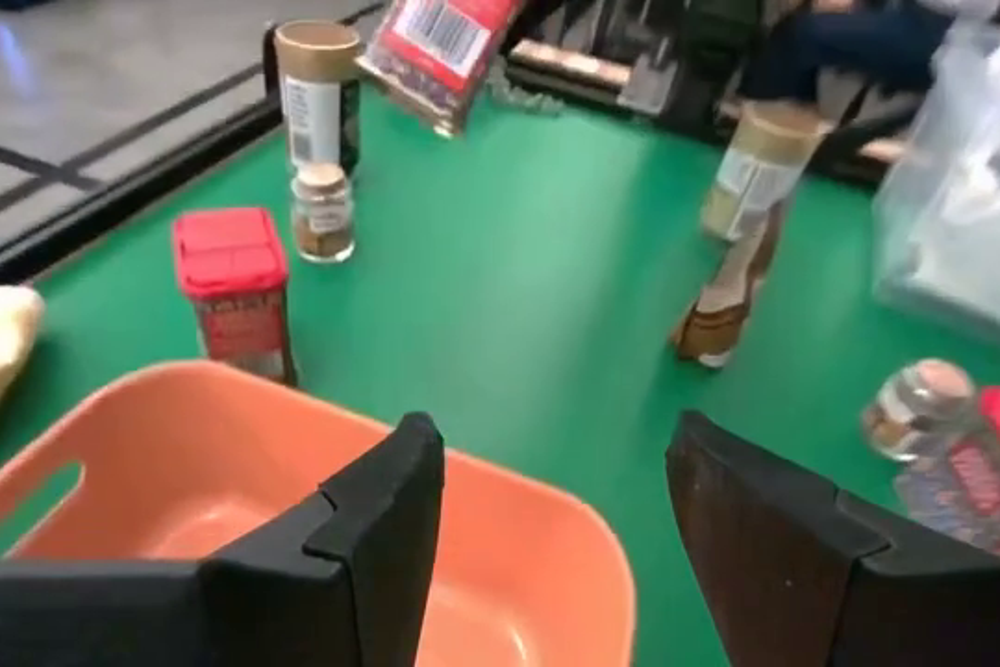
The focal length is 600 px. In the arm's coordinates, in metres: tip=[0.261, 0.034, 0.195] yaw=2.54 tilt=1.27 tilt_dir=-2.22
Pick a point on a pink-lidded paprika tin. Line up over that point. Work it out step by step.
Pink-lidded paprika tin: at (993, 490)
Spot straight below the gripper: below the image
Gap right in the image ≈ 0.254 m
Gap up in the image ≈ 0.112 m
Image right, in the arm's axes = (cos(yaw), sin(yaw)) = (cos(2.54), sin(2.54)) = (-0.824, 0.566)
Image up, in the arm's axes = (-sin(yaw), cos(yaw)) = (-0.566, -0.824)
Move = gap right × image right + gap up × image up = 0.254 × (-0.824, 0.566) + 0.112 × (-0.566, -0.824) = (-0.273, 0.051) m
Goal = tip + move = (0.261, 0.034) + (-0.273, 0.051) = (-0.012, 0.085) m
Length of the move = √((-0.273)² + 0.051²) = 0.278 m
Already lined up (within 0.02 m)? 0.278 ≥ 0.02, so no
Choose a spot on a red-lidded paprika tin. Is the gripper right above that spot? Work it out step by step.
Red-lidded paprika tin: at (230, 258)
Spot straight below the gripper: below the image
Gap right in the image ≈ -0.126 m
Gap up in the image ≈ 0.173 m
Image right, in the arm's axes = (cos(yaw), sin(yaw)) = (cos(2.54), sin(2.54)) = (-0.824, 0.566)
Image up, in the arm's axes = (-sin(yaw), cos(yaw)) = (-0.566, -0.824)
Move = gap right × image right + gap up × image up = -0.126 × (-0.824, 0.566) + 0.173 × (-0.566, -0.824) = (0.006, -0.214) m
Goal = tip + move = (0.261, 0.034) + (0.006, -0.214) = (0.267, -0.180) m
Length of the move = √(0.006² + (-0.214)²) = 0.214 m
Lined up (within 0.02 m)? 0.214 ≥ 0.02, so no
